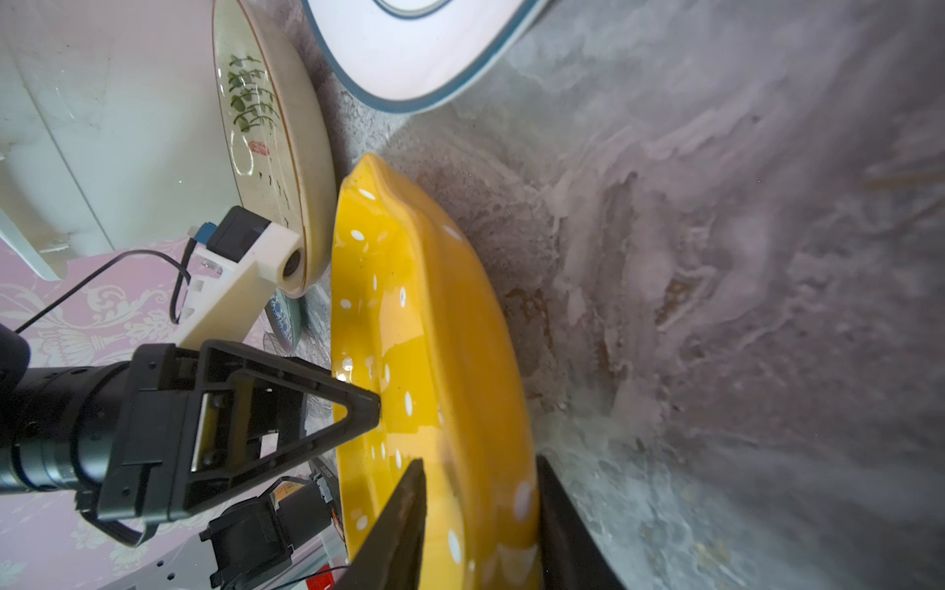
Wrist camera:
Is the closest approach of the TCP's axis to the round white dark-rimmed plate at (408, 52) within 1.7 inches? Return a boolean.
False
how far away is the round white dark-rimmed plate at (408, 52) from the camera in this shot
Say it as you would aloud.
Five inches.
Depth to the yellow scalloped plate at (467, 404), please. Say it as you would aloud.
Three inches.
